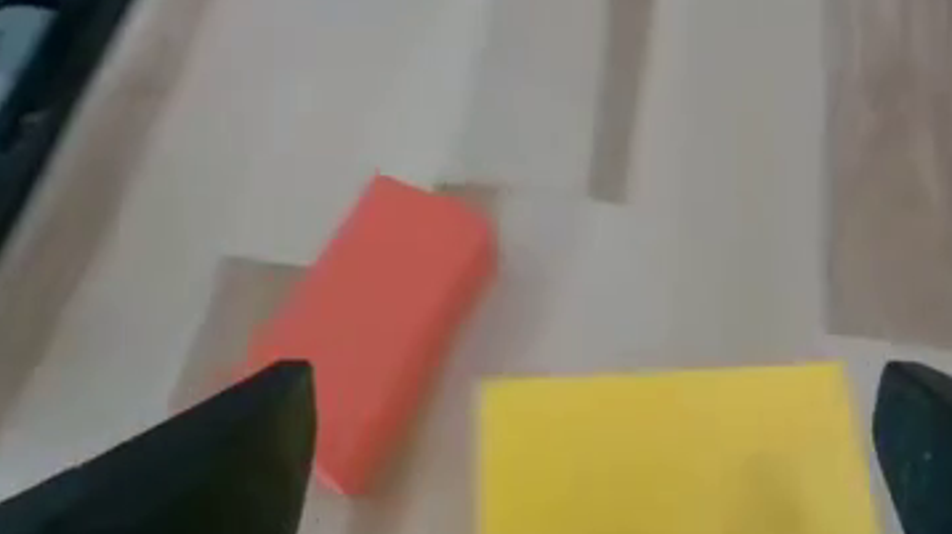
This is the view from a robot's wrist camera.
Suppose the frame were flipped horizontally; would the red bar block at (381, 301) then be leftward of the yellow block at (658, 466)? no
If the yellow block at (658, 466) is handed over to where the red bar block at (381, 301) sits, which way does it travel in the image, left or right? left
